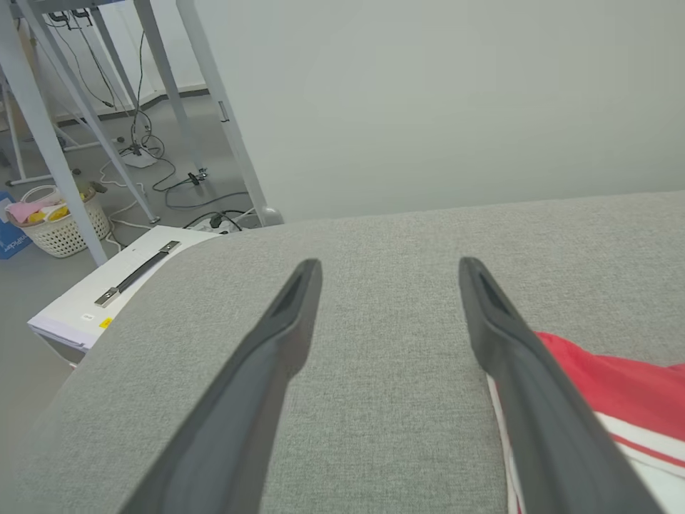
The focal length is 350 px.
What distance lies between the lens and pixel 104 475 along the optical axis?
0.24 m

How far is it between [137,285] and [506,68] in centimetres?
79.4

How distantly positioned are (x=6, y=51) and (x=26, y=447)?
867mm

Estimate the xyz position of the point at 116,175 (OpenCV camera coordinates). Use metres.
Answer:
(-1.123, -0.407, 1.814)

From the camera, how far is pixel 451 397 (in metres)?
0.22

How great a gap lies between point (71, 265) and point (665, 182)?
1.65m

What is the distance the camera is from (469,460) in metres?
0.20

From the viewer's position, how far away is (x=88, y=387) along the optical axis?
0.32 meters

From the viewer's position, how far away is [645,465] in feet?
0.51

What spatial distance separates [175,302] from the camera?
0.37m

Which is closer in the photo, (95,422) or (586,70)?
(95,422)

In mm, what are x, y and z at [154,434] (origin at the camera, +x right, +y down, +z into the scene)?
(-131, 125, 257)

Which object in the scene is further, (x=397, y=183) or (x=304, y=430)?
(x=397, y=183)

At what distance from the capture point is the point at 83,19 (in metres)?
2.17

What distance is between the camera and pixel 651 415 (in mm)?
167

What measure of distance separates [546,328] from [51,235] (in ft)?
4.87

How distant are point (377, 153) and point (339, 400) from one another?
1.518 feet

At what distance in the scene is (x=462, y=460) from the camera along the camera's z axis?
19.6cm

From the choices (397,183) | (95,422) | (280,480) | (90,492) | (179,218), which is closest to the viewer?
(280,480)

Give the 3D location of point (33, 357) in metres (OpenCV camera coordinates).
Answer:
(-0.794, 0.259, 0.949)

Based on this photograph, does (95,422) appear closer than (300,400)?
No

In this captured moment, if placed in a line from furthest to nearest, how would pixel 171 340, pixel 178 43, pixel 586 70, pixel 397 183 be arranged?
pixel 178 43
pixel 397 183
pixel 586 70
pixel 171 340

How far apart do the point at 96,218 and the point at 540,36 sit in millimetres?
1392
